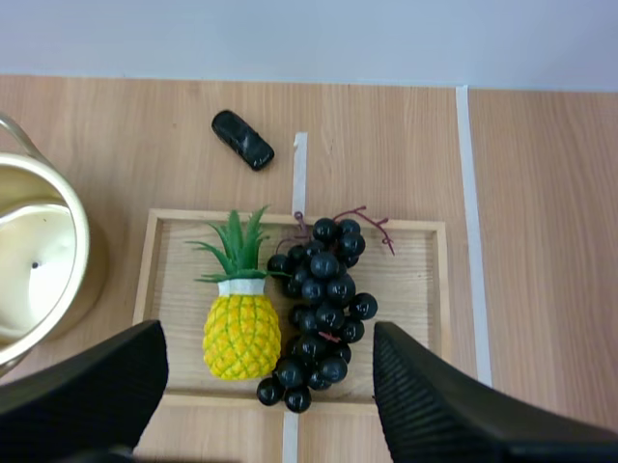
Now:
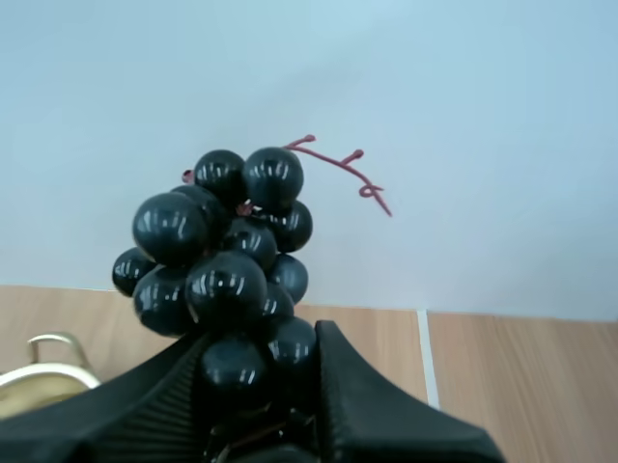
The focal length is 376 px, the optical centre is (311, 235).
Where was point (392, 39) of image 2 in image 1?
out of view
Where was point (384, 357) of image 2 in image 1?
[413, 142]
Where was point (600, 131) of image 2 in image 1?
out of view
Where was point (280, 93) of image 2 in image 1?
out of view
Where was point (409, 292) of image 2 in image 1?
[452, 56]
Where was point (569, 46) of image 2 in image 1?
out of view
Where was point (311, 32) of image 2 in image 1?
out of view
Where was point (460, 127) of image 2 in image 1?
out of view
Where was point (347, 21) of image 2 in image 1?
out of view
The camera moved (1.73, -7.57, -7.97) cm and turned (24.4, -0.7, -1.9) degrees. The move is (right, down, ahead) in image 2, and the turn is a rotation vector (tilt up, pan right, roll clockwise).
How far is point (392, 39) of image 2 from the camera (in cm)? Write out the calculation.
Same point in image 1: out of view, so can't triangulate
Estimated depth ~ 21.6 cm
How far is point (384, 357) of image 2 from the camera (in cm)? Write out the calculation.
Same point in image 1: (413, 142)
Lens distortion: small
Without the rotation = (413, 142) rotated by (-24.4, 0.7, 1.9) degrees = (417, 308)
Disparity in y = 308 - 357 = -49 px
Pixels from centre = 308 - 235 = 73 px
Depth = (focal length * move down - pixels from centre * move ahead) / disparity = (376 * (-7.57) - 73 * (-7.97)) / (-49) = (-2846.32 - (-581.81)) / (-49) = -2264.51 / (-49) = 46.2 cm
